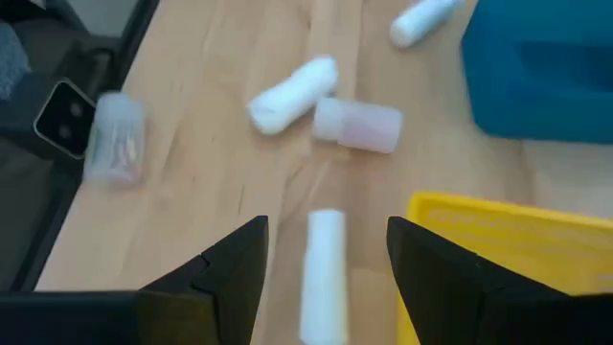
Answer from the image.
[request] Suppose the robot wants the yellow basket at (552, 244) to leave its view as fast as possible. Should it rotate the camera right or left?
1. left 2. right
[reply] 1.
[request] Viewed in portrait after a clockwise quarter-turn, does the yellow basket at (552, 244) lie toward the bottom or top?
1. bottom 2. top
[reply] 1.
